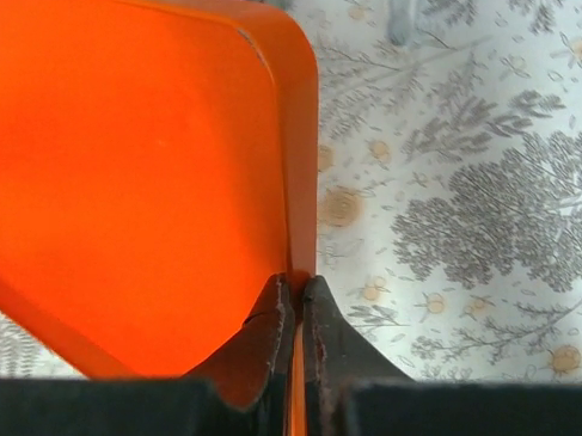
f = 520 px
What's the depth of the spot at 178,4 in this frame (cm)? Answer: 12.3 cm
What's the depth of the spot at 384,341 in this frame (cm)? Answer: 38.6 cm
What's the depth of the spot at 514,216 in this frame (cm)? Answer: 34.8 cm
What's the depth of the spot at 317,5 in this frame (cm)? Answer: 37.2 cm
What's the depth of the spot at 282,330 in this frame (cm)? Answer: 9.8 cm
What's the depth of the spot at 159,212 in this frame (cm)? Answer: 17.9 cm
